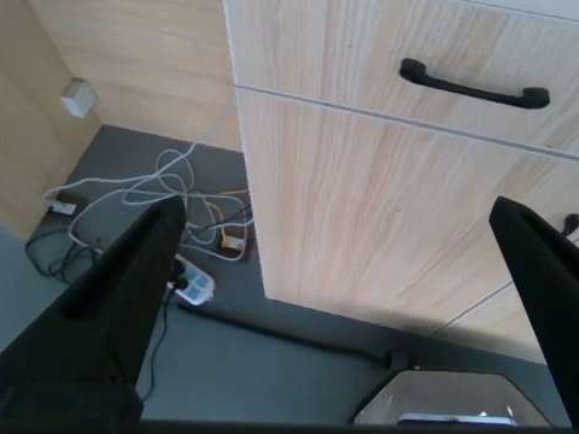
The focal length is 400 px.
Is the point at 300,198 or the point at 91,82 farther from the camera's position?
the point at 91,82

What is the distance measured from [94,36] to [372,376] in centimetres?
105.1

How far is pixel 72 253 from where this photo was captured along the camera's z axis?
42.89 inches

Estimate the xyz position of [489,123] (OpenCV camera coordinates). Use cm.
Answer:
(18.6, -8.7, 36.5)

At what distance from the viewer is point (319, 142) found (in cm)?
44.9

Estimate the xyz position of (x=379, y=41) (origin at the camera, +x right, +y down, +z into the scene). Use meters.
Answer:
(0.073, -0.142, 0.323)

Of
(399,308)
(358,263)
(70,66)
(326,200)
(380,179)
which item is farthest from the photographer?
(70,66)

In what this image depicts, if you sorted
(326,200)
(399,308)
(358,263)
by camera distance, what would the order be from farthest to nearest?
(399,308), (358,263), (326,200)

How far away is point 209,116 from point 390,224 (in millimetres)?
719

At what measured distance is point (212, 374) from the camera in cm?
96.7

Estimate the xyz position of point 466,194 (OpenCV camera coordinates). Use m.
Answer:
(0.209, -0.026, 0.464)

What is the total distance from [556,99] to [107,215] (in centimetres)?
108.7

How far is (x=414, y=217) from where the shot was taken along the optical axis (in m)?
0.532

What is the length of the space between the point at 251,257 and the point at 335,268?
403mm

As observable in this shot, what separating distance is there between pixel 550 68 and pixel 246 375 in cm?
88.3

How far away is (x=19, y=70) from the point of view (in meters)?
0.970

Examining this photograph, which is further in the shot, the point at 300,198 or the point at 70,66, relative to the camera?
the point at 70,66

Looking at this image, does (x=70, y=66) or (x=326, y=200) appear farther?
(x=70, y=66)

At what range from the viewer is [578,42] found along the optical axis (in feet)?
0.922

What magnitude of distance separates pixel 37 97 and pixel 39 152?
0.138m

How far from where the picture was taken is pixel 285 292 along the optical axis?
3.027 feet

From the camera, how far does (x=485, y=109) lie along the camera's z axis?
352 mm

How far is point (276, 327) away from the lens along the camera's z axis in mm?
1015
